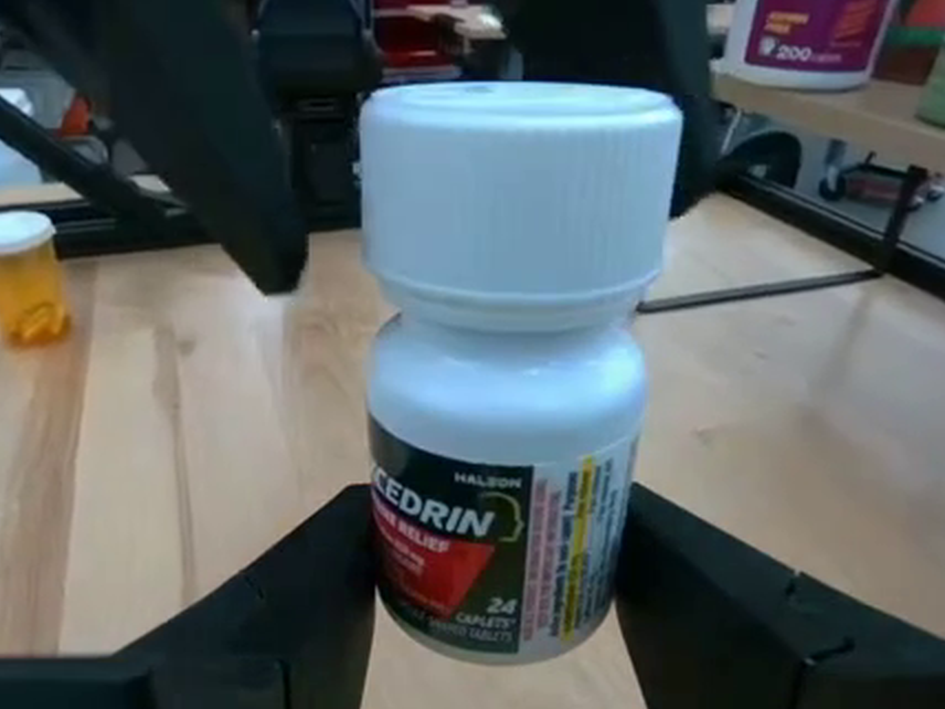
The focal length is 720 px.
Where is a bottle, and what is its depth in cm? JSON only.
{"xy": [515, 171], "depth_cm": 6.5}
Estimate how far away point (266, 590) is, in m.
0.069
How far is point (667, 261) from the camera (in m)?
0.517
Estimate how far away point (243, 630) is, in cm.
6.2
